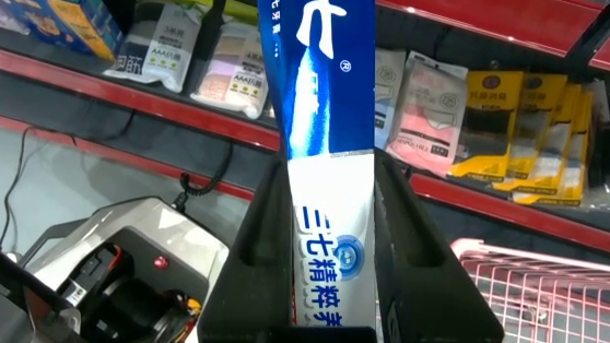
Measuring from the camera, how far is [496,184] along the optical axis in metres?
0.644

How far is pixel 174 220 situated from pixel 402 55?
0.646m

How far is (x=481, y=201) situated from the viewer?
0.675 m

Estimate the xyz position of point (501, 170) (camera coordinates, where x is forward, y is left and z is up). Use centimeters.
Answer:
(63.6, -34.3, 0.1)

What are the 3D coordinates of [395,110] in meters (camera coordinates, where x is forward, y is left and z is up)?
(0.659, -0.162, 0.111)

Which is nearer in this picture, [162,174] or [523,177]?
[523,177]

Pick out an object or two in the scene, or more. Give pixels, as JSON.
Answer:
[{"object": "held blue box", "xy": [317, 105]}]

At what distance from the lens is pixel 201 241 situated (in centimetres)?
87.1

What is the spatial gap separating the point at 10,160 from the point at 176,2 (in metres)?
0.863

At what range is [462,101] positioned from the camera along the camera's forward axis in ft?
2.249

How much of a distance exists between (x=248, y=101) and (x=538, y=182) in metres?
0.525

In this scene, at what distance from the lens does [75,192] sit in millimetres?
1104

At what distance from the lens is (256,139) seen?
0.687 m

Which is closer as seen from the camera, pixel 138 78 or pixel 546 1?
pixel 546 1

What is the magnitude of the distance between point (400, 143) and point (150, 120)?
0.786m

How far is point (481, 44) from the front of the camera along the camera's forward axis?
73.3cm

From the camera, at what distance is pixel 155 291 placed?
2.814ft

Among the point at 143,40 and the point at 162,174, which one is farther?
the point at 162,174
